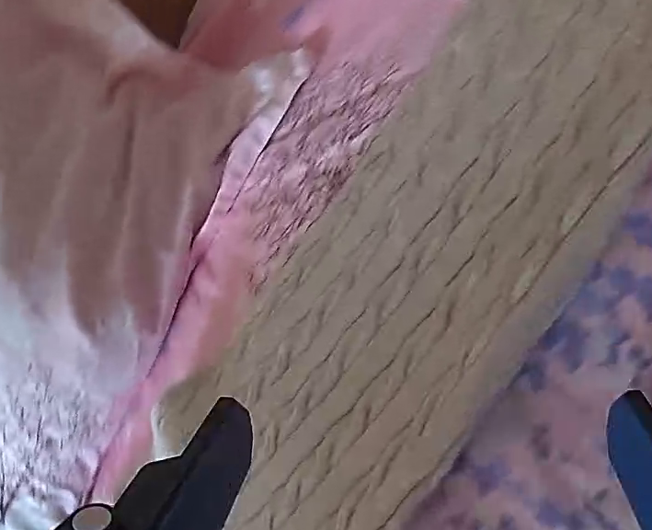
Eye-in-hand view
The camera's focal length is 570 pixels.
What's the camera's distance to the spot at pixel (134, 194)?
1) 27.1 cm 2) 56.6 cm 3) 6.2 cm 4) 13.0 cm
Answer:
1) 27.1 cm
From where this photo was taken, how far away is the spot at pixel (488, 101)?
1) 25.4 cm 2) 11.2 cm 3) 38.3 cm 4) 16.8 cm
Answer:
4) 16.8 cm
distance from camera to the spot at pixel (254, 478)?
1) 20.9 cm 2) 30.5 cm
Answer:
1) 20.9 cm
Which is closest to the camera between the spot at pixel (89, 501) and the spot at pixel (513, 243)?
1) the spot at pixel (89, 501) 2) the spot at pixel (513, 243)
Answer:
2) the spot at pixel (513, 243)
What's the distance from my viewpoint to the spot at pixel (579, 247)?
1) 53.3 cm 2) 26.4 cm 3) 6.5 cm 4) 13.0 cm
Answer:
4) 13.0 cm
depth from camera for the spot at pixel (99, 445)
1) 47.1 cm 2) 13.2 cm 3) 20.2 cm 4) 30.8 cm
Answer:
4) 30.8 cm
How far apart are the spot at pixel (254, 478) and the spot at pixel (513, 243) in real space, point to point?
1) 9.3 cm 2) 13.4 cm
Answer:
2) 13.4 cm
